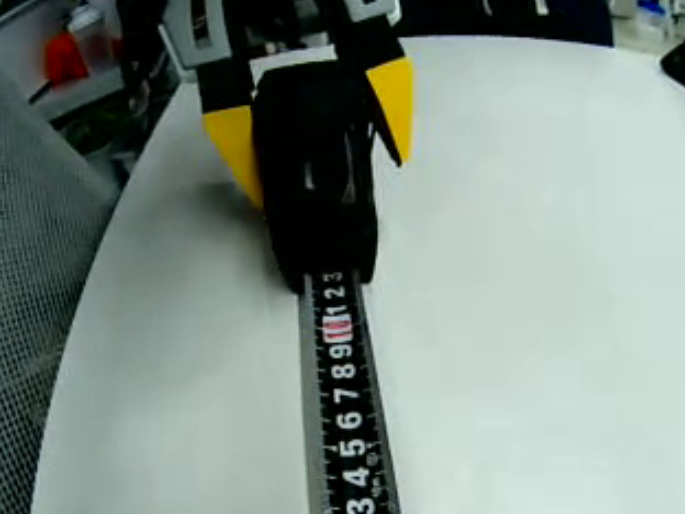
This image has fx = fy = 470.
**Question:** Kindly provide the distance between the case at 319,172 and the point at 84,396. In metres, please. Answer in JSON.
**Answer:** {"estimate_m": 0.14}

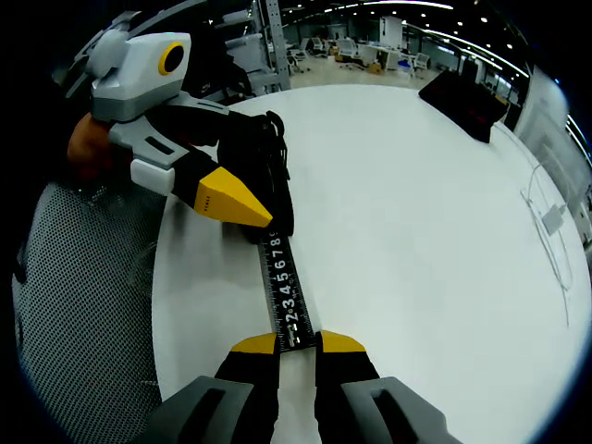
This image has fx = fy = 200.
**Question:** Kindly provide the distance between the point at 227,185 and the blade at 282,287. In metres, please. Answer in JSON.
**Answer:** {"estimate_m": 0.07}

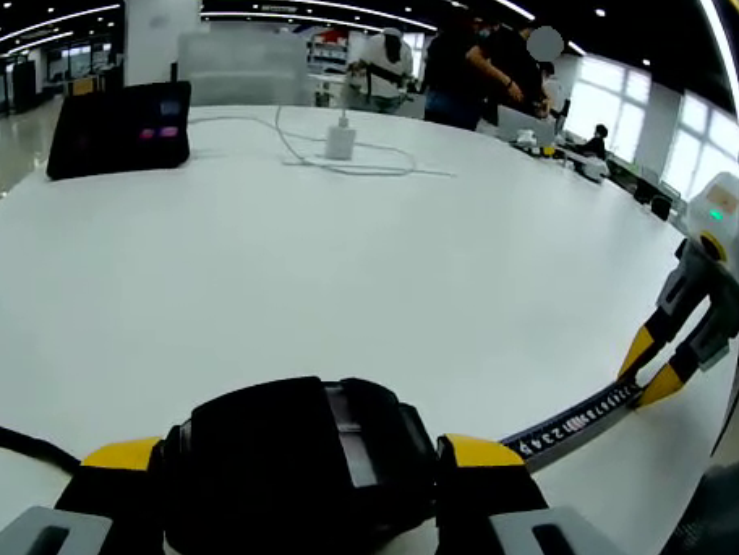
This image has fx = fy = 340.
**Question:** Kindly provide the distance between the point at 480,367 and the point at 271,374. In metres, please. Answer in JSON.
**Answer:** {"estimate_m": 0.14}

